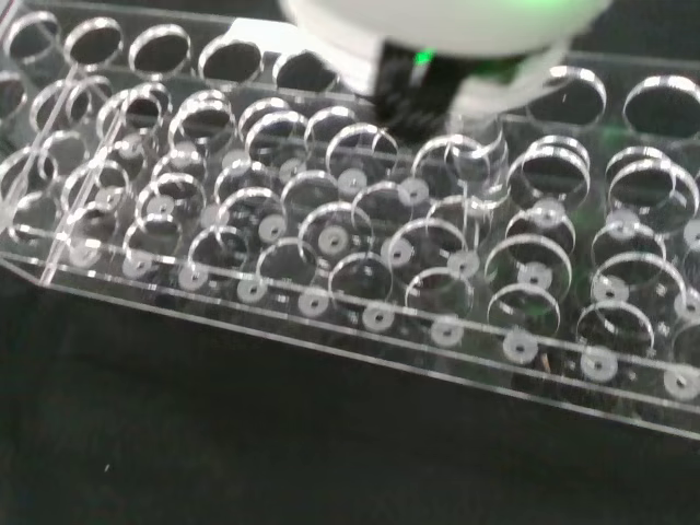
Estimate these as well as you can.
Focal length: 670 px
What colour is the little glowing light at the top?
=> The light is green.
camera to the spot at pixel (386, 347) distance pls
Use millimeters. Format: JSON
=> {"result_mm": 221}
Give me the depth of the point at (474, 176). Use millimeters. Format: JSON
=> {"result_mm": 233}
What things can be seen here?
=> Clear rack, white and black device, dark surface
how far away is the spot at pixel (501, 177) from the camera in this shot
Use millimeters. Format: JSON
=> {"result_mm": 230}
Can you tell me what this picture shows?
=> A clear plastic rack with rows of round holes sits on a dark surface, with part of a white device with a green light hanging over it.
